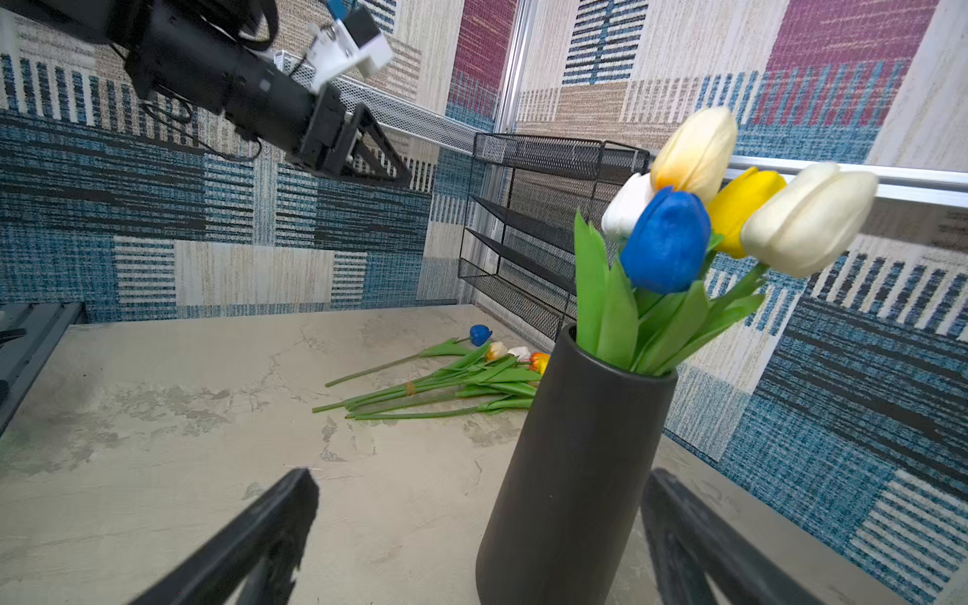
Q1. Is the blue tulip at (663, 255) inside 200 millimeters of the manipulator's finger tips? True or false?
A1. true

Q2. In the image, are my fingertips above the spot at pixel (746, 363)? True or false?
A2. False.

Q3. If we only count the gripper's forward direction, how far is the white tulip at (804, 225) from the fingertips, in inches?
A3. Roughly 2.7 inches.

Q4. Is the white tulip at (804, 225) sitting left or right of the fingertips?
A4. My answer: right.

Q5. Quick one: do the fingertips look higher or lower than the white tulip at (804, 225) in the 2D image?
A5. In the 2D image, the fingertips appear lower than the white tulip at (804, 225).

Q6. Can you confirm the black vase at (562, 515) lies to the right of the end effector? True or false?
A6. true

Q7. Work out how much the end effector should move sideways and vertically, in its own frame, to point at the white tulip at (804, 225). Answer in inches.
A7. Shift 5.1 inches right and 2.0 inches up.

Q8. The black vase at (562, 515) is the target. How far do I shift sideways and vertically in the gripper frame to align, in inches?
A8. The gripper should go 2.1 inches right and 4.5 inches down.

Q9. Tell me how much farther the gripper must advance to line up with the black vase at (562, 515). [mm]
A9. 67 millimeters from the fingertips.

